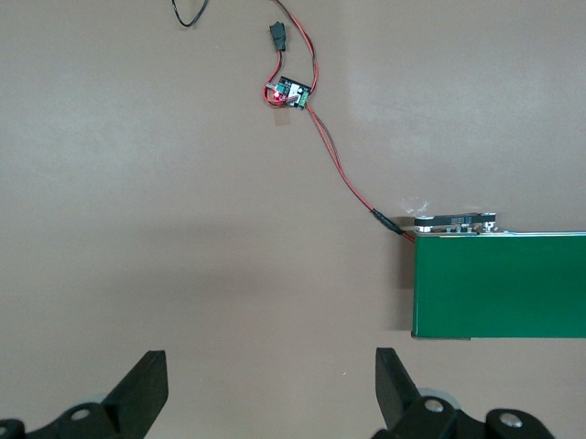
Question: distance from camera to the spot at pixel 81,226? Measure in cm. Return JSON.
Answer: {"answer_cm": 59.3}

Question: distance from camera to the spot at pixel 412,404? Measure in cm. Return JSON.
Answer: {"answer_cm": 11.1}

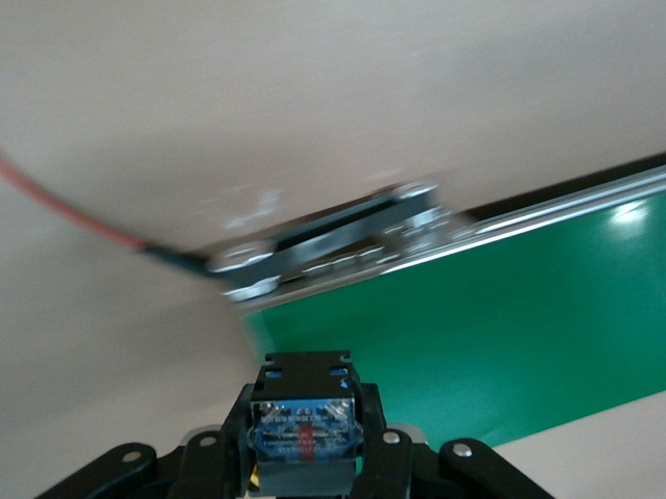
Question: distance from camera to the spot at pixel 486,62? Measure in cm. Return JSON.
Answer: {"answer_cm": 24.3}

Question: distance from camera to the spot at pixel 40,216? Measure in cm. Return JSON.
Answer: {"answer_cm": 23.3}

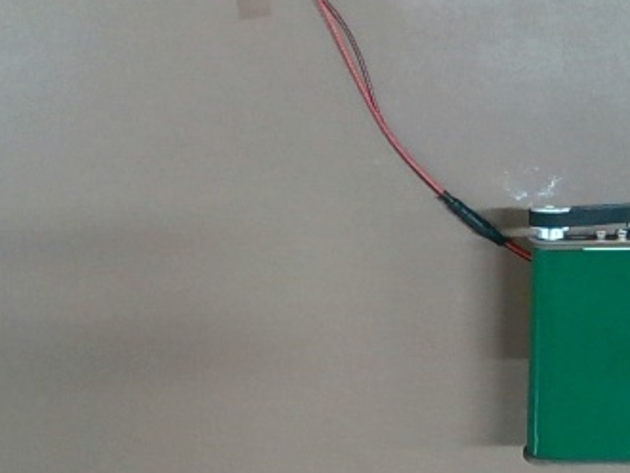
Question: distance from camera to the spot at pixel 130,334? Measure in cm. Return JSON.
Answer: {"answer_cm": 58.6}

Question: distance from camera to the spot at pixel 296,388? Measure in cm. Return JSON.
Answer: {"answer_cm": 59.0}

